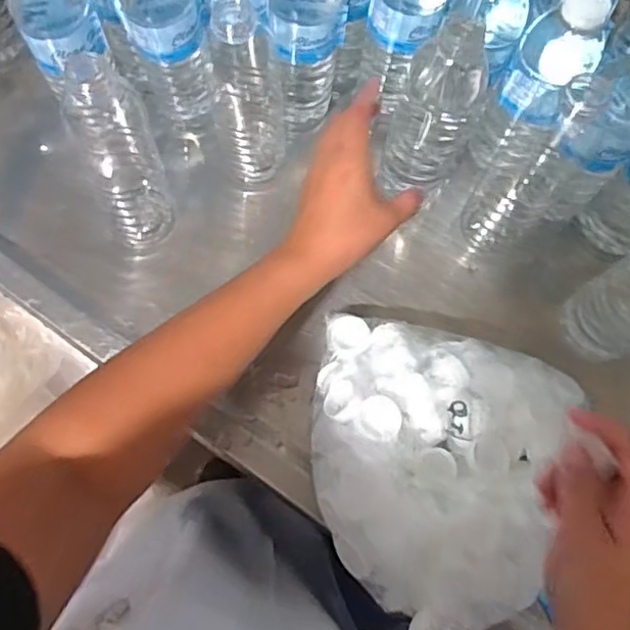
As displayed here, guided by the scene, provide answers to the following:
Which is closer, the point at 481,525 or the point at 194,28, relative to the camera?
the point at 481,525

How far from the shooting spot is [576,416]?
38.5 cm

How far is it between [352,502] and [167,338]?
0.570 ft

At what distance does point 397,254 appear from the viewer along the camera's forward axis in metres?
0.580

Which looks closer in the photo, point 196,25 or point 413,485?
point 413,485

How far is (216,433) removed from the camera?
0.514 metres

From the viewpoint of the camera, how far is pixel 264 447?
51.6cm

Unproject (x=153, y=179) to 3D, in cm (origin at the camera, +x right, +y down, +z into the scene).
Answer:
(-14.8, -12.6, 55.8)

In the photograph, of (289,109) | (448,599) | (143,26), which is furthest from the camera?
(289,109)

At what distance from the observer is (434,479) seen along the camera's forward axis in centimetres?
46.6

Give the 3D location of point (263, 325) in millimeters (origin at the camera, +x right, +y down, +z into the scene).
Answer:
(-34, 5, 416)

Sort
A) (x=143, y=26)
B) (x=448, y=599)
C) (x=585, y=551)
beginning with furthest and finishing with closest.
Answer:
(x=143, y=26)
(x=448, y=599)
(x=585, y=551)

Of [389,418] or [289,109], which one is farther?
[289,109]

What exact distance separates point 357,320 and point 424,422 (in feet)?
0.316

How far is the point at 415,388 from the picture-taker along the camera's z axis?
483mm

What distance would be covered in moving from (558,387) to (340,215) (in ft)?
0.732

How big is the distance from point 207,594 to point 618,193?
0.447 m

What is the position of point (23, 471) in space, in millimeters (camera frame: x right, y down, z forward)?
(-149, 78, 326)

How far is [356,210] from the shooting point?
448 millimetres

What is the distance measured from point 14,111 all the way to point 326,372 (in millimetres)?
431

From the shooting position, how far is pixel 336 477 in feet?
1.530

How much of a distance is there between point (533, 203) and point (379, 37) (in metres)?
0.201

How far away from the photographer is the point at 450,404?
1.601 feet
